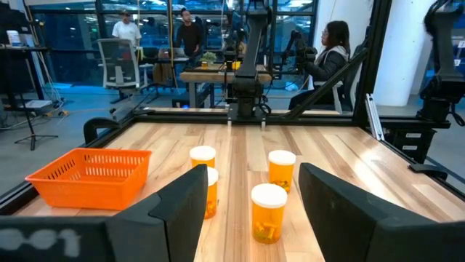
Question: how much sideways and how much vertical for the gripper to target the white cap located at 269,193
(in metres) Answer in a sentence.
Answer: Lining the jaws up with the white cap located at 269,193 requires a translation of 0.03 meters right and 0.12 meters down.

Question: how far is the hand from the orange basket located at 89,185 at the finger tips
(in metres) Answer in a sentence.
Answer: Distance from the claw tips to the orange basket is estimated at 0.33 meters.

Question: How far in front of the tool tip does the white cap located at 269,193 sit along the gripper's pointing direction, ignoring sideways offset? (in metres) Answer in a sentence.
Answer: The fingertips would draw even with the white cap located at 269,193 after a forward move of 0.15 meters.

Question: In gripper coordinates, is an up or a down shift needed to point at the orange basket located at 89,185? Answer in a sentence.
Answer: To aim directly at the orange basket located at 89,185, the end effector must shift, in its own frame, down.

